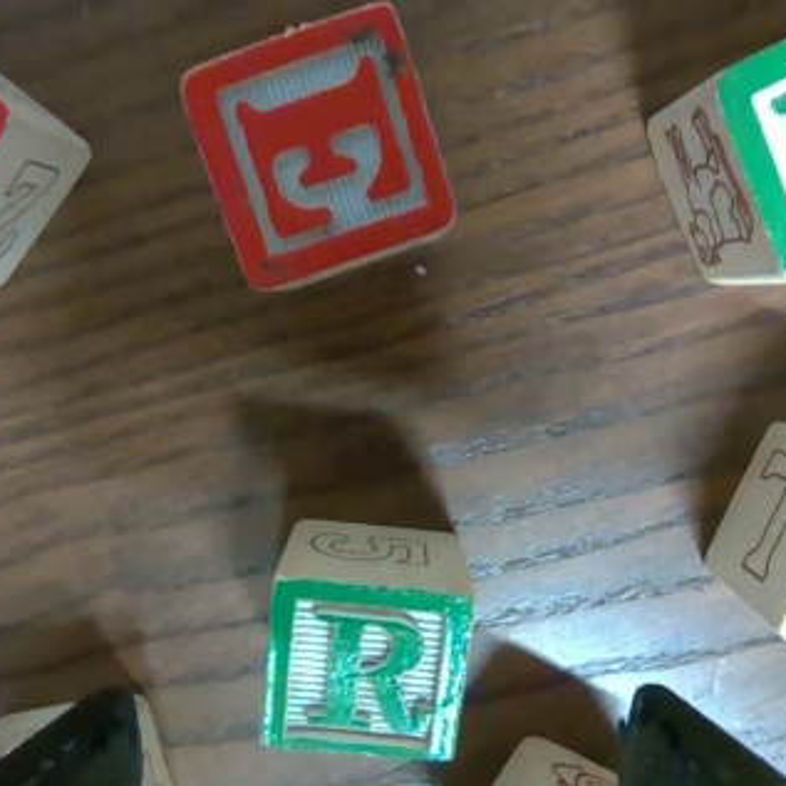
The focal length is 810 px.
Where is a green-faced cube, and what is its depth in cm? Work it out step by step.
Position in the image: (370, 645)
Edge pixels: (275, 631), (467, 650)
Size in the image = √((467 − 275)² + (650 − 631)²) = 193 px
Physical size ≈ 2.9 cm
Depth = focal length × physical size / size in the image = 810 × 2.9 / 193 = 12.2 cm
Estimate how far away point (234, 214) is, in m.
0.108
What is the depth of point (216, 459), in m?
0.146
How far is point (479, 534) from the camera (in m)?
0.148
